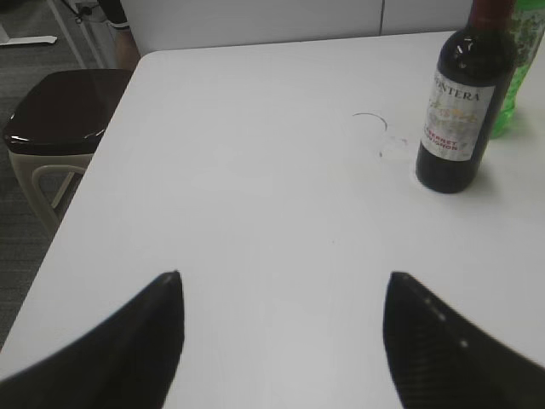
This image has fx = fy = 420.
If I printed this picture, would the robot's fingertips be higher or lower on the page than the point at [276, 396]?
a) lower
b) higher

b

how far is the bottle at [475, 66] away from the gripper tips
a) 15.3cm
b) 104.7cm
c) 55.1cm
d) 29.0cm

d

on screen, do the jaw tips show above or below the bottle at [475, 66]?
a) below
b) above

a

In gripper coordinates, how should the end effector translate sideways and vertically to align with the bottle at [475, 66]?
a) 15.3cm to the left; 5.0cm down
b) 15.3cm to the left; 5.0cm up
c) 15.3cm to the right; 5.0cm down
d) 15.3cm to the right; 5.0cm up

d

